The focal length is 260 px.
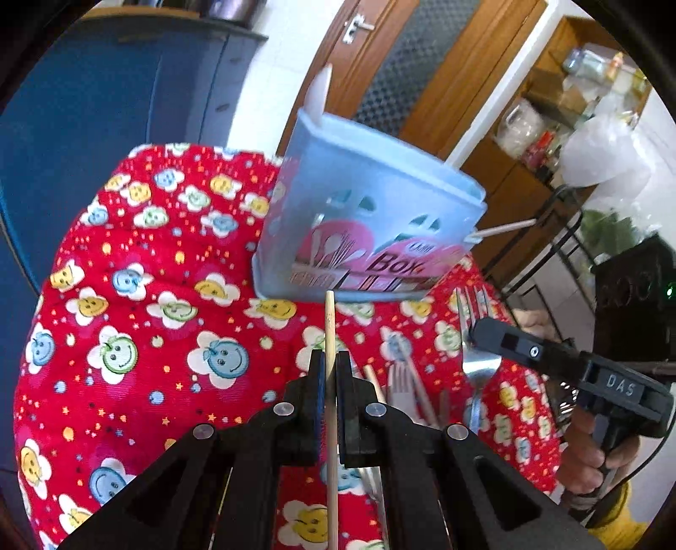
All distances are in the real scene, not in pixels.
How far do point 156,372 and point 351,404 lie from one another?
12.4 centimetres

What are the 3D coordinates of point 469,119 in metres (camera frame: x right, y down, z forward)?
(0.731, -0.910, 1.034)

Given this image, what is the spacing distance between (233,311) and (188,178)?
0.651ft

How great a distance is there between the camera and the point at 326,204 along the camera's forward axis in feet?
0.480

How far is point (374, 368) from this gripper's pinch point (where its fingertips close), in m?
0.079

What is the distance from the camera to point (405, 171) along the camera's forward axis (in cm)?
13.4

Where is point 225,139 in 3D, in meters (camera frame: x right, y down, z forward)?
(-0.574, -0.805, 1.150)

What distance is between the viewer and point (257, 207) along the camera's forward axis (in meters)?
0.280

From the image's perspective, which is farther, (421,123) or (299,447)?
(421,123)

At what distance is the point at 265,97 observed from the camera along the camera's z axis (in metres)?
1.026

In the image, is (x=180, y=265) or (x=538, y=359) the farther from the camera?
(x=180, y=265)

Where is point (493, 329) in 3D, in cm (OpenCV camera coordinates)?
(9.2, 2.2, 12.7)

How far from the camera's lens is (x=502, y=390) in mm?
241

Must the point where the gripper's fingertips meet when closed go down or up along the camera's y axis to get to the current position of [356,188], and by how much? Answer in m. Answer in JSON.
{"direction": "up", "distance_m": 0.092}

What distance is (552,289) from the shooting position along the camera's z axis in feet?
1.772

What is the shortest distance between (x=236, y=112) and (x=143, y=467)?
147.8 cm

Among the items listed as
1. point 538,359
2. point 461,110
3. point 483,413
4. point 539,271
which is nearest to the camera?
point 538,359

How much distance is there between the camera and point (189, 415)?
0.414ft

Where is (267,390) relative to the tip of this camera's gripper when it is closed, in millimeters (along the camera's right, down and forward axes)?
(-42, 30, 27)

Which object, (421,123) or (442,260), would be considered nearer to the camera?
(442,260)

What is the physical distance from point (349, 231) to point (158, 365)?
0.148 meters

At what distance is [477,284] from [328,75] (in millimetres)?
369

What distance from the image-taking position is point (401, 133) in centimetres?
116.1

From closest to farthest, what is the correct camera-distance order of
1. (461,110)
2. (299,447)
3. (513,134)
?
1. (299,447)
2. (513,134)
3. (461,110)

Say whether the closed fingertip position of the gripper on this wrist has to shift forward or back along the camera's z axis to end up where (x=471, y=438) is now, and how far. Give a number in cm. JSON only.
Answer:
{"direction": "back", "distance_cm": 7.2}

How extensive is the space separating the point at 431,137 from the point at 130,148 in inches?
52.79

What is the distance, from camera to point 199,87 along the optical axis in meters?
0.594
